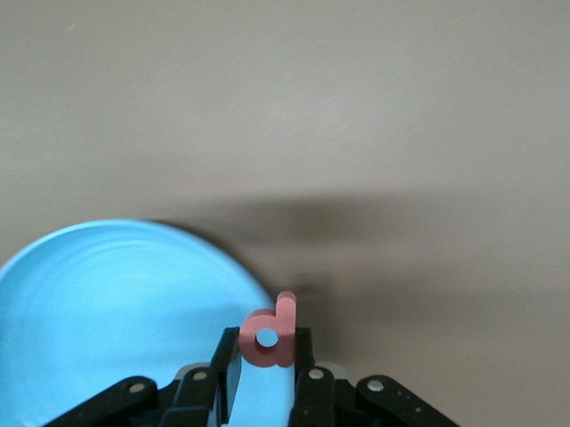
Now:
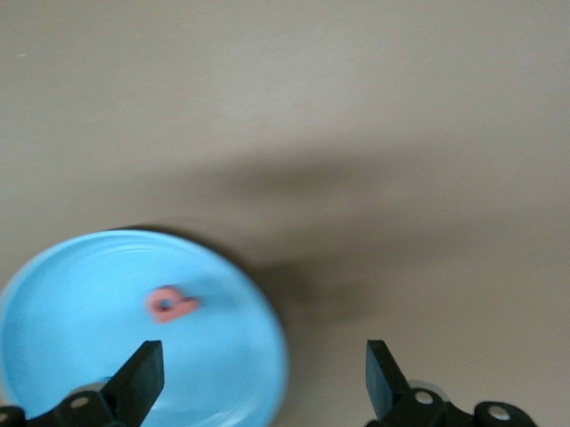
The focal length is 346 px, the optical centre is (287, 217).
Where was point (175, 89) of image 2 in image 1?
[217, 81]
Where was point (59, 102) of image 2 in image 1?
[95, 79]
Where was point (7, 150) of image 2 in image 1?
[33, 121]
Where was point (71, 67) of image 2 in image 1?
[115, 45]
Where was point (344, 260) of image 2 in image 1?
[369, 289]
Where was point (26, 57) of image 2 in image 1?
[72, 29]
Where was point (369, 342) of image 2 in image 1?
on the gripper
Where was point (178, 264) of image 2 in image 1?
[188, 267]
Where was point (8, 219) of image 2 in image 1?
[19, 192]
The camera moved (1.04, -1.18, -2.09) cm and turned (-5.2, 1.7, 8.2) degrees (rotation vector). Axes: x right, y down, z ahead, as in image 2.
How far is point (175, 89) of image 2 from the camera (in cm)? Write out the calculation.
In image 1: (217, 81)
Lens distortion: small
Corrected for the turn = (217, 81) rotated by (5.2, -1.7, -8.2) degrees = (181, 55)
Parallax in y = 55 - 89 = -34 px
Pixels from centre = 55 - 217 = -162 px
Depth = (focal length · move down - pixels from centre · move ahead) / parallax = (346 · (-1.18) - (-162) · (-2.09)) / (-34) = (-408.28 - 338.58) / (-34) = -746.86 / (-34) = 22.0 cm
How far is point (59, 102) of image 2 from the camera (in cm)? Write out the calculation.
In image 1: (95, 79)
Lens distortion: small
Corrected for the turn = (95, 79) rotated by (5.2, -1.7, -8.2) degrees = (52, 70)
Parallax in y = 70 - 102 = -32 px
Pixels from centre = 70 - 217 = -147 px
Depth = (focal length · move down - pixels from centre · move ahead) / parallax = (346 · (-1.18) - (-147) · (-2.09)) / (-32) = (-408.28 - 307.23) / (-32) = -715.51 / (-32) = 22.4 cm
